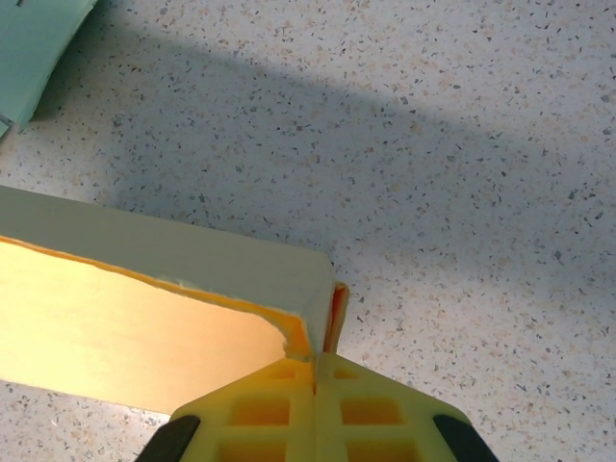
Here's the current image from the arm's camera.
| sensor-to-spot at pixel (472,268) distance | 7.6in |
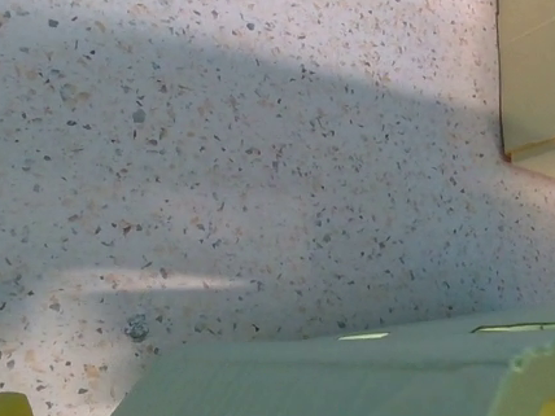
| sensor-to-spot at pixel (197,262) distance | 6.9in |
